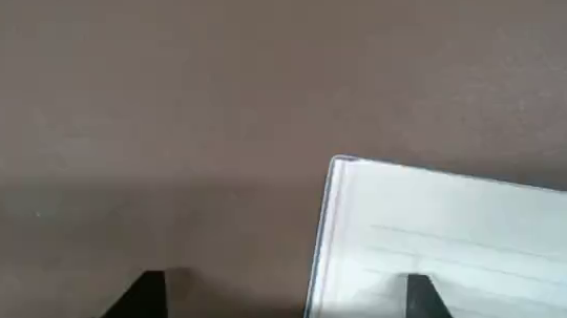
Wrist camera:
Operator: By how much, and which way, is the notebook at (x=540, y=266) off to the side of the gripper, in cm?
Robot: right 8.8
